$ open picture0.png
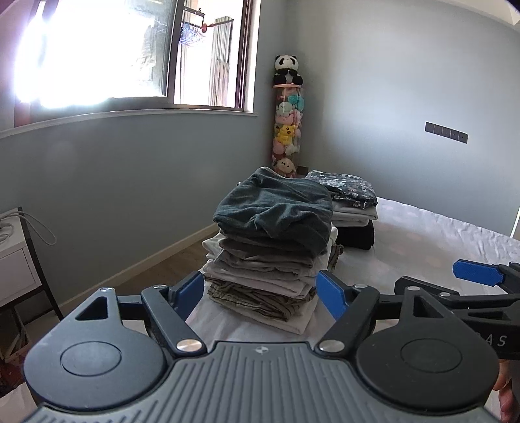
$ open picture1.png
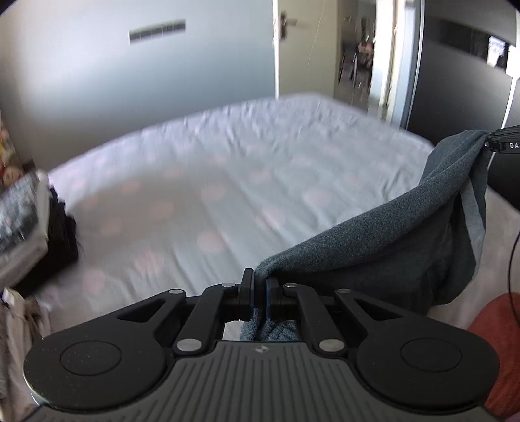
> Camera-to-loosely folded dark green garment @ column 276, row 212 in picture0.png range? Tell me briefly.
39.6 cm.
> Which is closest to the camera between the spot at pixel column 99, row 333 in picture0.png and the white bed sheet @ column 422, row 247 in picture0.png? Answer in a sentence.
Pretty sure it's the spot at pixel column 99, row 333 in picture0.png.
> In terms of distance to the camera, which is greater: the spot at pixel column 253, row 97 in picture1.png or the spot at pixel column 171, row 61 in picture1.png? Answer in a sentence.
The spot at pixel column 253, row 97 in picture1.png is deeper.
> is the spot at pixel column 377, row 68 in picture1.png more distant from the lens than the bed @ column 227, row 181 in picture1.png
Yes
